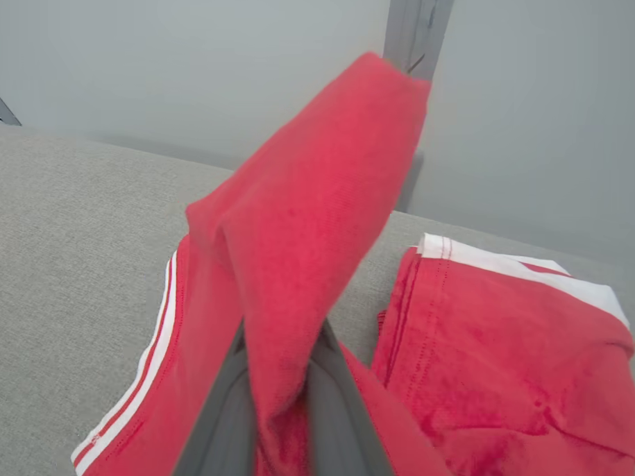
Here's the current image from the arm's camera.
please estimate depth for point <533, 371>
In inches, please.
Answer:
7.2 inches
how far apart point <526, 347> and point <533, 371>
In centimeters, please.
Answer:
1.3 centimeters
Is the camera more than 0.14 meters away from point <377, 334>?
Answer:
Yes
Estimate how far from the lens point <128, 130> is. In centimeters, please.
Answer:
72.4 centimeters
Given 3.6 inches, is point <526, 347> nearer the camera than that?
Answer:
No
